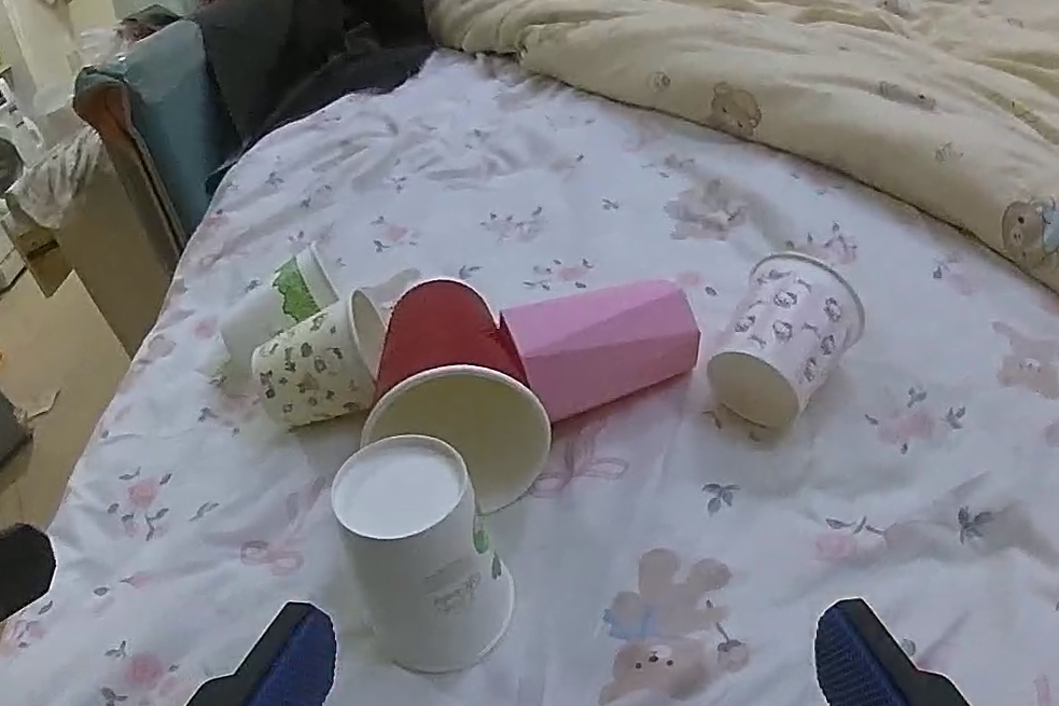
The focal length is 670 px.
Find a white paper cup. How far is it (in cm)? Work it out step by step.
Pixel: (436, 589)
Edges: (357, 580), (484, 527)
Size in the image = sqrt((484 - 357)^2 + (580 - 527)^2) = 138 px
Physical size ≈ 5.2 cm
Depth = focal length * physical size / size in the image = 670 * 5.2 / 138 = 25.2 cm
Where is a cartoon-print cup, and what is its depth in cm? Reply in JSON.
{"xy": [802, 316], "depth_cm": 30.7}
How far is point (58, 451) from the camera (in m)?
1.142
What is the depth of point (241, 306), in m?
0.382
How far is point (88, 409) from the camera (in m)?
1.217
